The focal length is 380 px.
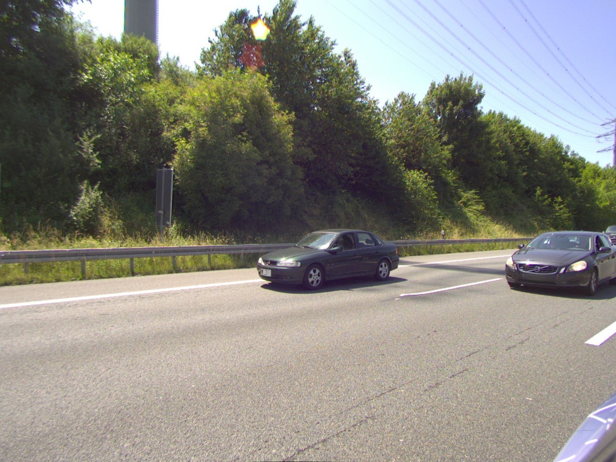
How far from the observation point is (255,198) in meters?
19.5

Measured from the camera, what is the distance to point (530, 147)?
56.4 m

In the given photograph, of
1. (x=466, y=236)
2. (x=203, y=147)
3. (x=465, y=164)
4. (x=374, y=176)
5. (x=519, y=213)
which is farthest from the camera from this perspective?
(x=519, y=213)

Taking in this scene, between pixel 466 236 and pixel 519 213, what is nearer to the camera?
pixel 466 236

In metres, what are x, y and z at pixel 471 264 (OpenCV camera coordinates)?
(6.61, 1.30, 15.82)

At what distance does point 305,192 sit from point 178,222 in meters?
9.96

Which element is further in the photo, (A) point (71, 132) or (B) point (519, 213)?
(B) point (519, 213)

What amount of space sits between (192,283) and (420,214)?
2229cm

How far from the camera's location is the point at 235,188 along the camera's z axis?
17.0 m

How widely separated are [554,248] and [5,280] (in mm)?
13639

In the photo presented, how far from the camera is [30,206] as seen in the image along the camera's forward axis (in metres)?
13.7

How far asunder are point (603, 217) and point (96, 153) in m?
70.3

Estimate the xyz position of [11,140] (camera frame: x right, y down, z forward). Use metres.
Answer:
(-12.80, -3.75, 15.99)

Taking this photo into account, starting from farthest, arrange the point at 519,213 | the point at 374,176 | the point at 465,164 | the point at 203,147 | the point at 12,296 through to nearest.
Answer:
the point at 519,213 > the point at 465,164 > the point at 374,176 > the point at 203,147 > the point at 12,296

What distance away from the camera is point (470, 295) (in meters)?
8.51

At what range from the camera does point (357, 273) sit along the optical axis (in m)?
10.1

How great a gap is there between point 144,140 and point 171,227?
431cm

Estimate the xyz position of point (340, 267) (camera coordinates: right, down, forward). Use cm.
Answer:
(81, 89, 965)

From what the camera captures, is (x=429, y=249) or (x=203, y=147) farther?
(x=429, y=249)

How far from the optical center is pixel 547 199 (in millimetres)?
54138

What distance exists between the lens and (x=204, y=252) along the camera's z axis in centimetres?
1308

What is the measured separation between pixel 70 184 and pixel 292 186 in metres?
10.1

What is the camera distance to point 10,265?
9800 mm
